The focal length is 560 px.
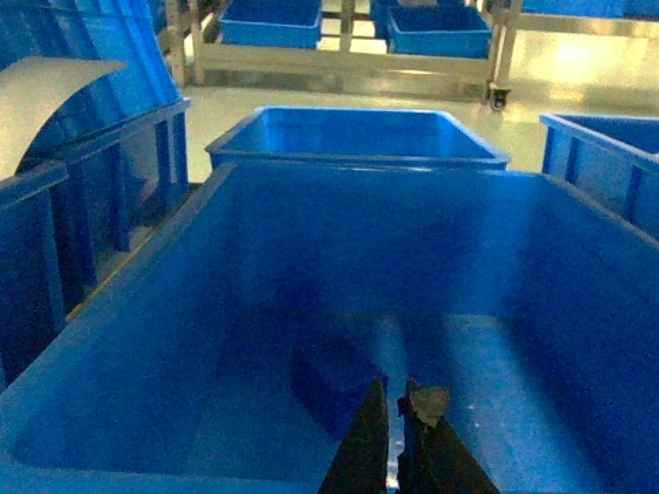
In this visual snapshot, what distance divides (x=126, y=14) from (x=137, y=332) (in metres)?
0.665

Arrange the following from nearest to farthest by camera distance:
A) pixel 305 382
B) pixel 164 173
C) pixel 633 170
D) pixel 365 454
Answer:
pixel 365 454 < pixel 305 382 < pixel 633 170 < pixel 164 173

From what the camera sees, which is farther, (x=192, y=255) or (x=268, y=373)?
(x=268, y=373)

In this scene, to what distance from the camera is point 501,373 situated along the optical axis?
48.7 centimetres

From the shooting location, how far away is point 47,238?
0.498m

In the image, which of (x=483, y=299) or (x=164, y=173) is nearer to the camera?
(x=483, y=299)

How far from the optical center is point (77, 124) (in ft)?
1.955

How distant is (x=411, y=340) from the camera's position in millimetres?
540

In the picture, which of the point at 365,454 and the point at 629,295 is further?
the point at 629,295

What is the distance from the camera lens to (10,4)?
54.7cm

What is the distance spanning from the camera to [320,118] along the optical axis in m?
0.977

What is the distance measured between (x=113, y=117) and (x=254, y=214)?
0.812 ft

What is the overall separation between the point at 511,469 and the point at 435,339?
178 millimetres

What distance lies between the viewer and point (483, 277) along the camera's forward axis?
0.566 m

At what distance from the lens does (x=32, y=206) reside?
474mm

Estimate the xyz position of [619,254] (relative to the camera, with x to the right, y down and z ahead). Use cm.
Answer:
(20.3, 0.5, 38.2)

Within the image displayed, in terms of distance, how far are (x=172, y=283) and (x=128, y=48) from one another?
563 millimetres

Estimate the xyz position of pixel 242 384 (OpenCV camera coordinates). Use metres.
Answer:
(-0.073, 0.117, 0.466)

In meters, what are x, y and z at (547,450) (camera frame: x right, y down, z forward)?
(0.160, 0.151, 0.395)

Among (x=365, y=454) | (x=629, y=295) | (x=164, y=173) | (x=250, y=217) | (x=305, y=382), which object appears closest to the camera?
(x=365, y=454)

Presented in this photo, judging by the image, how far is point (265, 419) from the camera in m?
0.427

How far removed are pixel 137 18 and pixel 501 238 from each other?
0.624m
